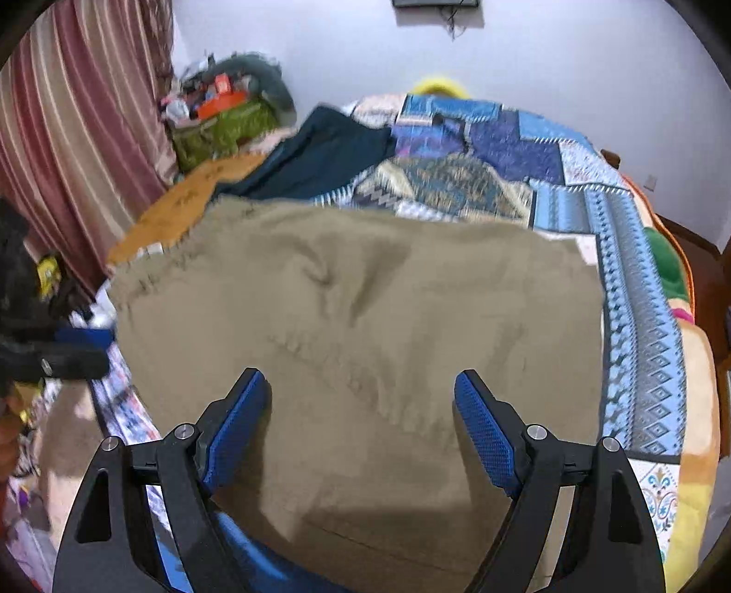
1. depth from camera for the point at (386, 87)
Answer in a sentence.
Along the camera's viewing axis, the point at (386, 87) is 119.9 cm out.
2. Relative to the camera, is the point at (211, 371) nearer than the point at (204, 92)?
yes
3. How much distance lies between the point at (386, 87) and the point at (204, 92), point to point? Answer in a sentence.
The real-world distance between the point at (386, 87) and the point at (204, 92) is approximately 110.8 cm.
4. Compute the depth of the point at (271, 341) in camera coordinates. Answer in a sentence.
Along the camera's viewing axis, the point at (271, 341) is 14.9 cm out.
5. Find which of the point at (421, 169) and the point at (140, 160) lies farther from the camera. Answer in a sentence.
Checking the point at (421, 169) against the point at (140, 160), the farther from the camera turns out to be the point at (140, 160).
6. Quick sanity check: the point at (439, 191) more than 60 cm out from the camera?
no
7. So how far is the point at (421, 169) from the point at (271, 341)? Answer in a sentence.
The segment joining the point at (421, 169) and the point at (271, 341) has a length of 31.0 cm.
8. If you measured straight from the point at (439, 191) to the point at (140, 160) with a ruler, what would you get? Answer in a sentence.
The distance of the point at (439, 191) from the point at (140, 160) is about 179.3 cm.
